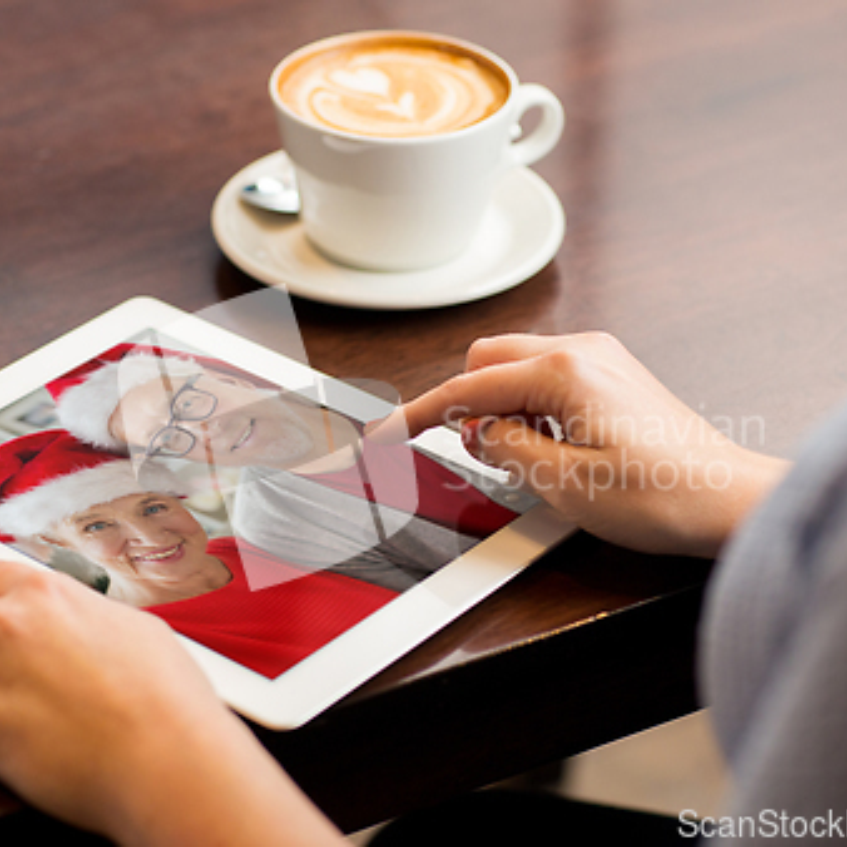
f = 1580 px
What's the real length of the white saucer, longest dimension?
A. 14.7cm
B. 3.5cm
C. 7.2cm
A

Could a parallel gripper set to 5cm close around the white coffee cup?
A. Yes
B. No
B

